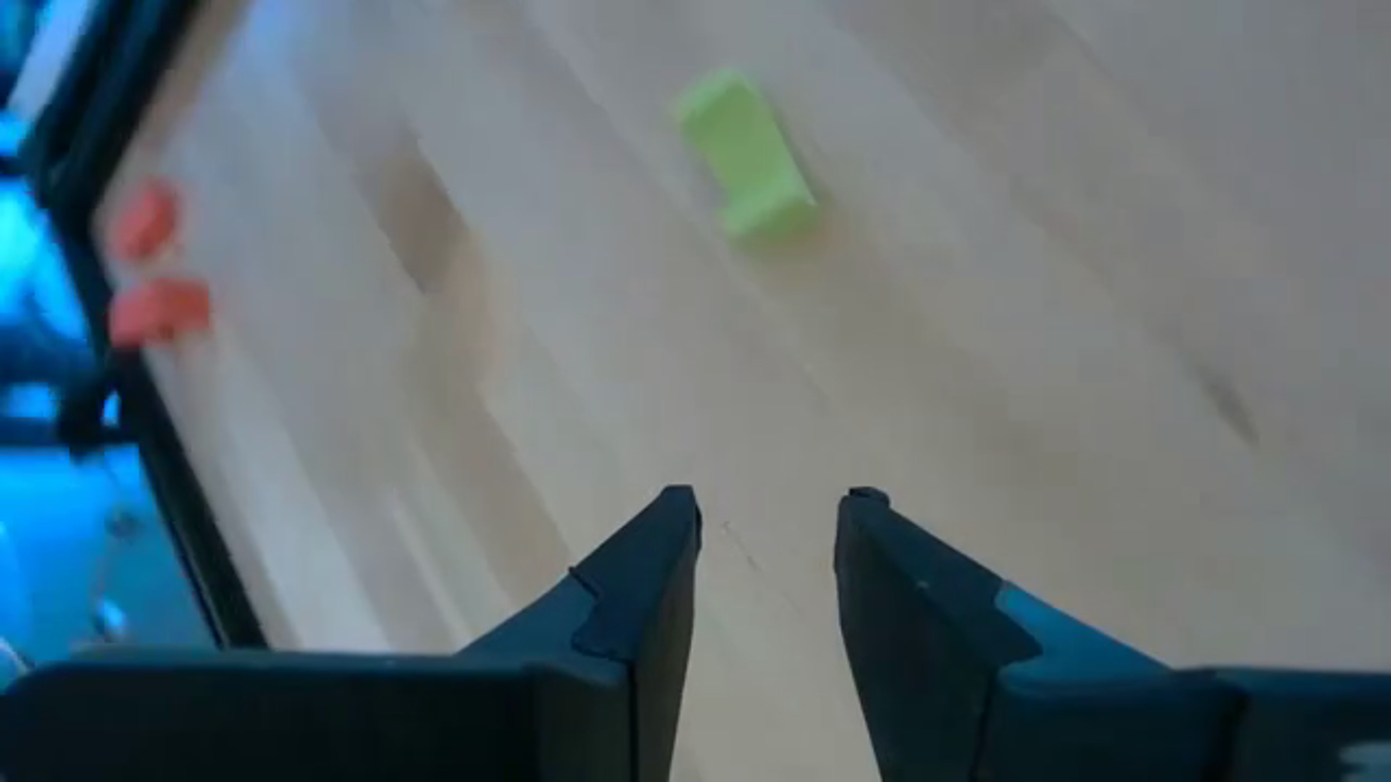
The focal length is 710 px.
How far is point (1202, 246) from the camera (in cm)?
21.1
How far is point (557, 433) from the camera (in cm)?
33.7
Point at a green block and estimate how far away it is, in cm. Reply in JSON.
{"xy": [746, 159], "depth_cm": 28.0}
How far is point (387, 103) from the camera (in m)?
0.395
